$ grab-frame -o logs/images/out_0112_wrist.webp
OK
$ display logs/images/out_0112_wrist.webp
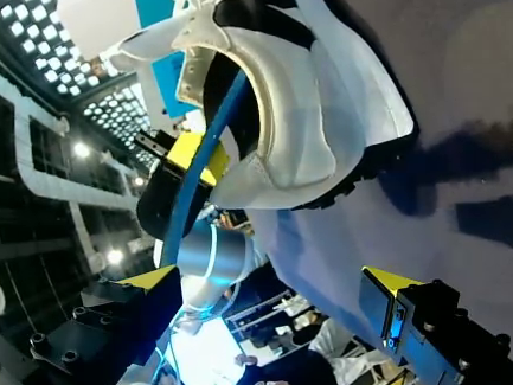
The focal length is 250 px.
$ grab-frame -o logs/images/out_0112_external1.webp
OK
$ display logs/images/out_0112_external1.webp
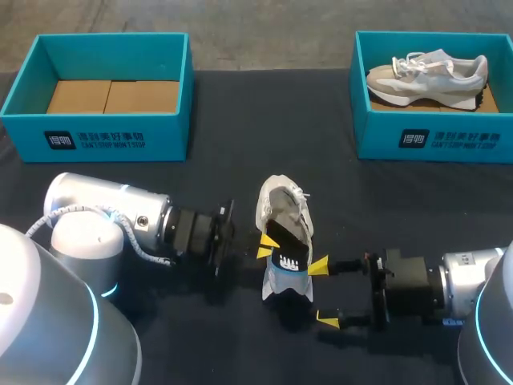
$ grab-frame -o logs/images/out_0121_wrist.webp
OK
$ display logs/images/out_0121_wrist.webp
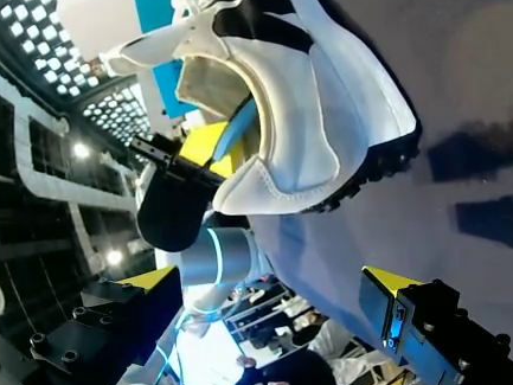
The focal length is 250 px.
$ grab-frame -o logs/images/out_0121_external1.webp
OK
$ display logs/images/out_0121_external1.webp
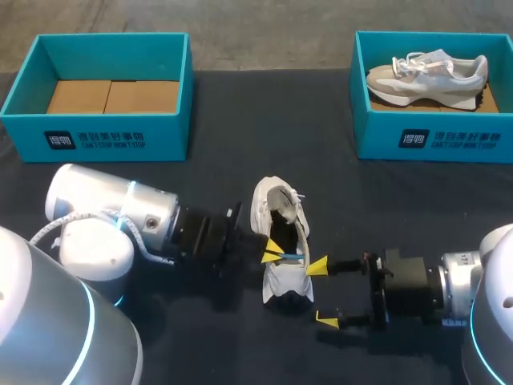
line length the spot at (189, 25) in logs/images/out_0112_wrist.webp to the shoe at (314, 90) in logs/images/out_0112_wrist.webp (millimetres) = 90
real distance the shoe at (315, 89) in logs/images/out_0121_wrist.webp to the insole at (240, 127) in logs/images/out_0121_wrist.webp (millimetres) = 54
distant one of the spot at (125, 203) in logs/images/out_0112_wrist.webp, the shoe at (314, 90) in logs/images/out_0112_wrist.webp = spot at (125, 203) in logs/images/out_0112_wrist.webp
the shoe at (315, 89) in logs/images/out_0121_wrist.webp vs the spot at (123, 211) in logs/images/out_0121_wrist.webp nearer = shoe at (315, 89) in logs/images/out_0121_wrist.webp
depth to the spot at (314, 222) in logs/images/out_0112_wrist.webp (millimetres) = 348
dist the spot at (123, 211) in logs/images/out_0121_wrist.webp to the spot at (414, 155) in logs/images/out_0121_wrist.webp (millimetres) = 7689
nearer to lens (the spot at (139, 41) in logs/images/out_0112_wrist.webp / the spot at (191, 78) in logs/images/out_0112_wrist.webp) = spot at (139, 41) in logs/images/out_0112_wrist.webp
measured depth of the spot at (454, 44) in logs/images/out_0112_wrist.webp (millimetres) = 74
